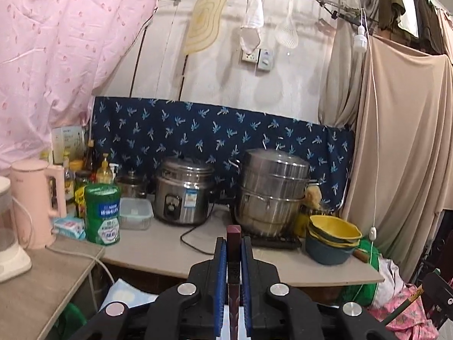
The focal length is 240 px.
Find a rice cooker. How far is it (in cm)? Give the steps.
Position in the image: (183, 197)
Opposite edges: (156, 186), (209, 198)
Apparent size = sqrt((209 - 156)^2 + (198 - 186)^2) = 54 px
Actual size ≈ 22.5 cm
Distance from the camera = focal length * actual size / apparent size = 240 * 22.5 / 54 = 100.0 cm
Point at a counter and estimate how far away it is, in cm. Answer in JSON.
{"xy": [309, 270], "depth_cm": 79.4}
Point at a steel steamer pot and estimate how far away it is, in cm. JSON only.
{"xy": [270, 193], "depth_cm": 86.1}
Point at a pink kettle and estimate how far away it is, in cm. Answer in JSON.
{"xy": [37, 201], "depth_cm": 48.1}
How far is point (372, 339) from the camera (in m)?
0.05
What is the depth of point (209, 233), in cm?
95.4
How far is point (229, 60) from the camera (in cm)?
118.0
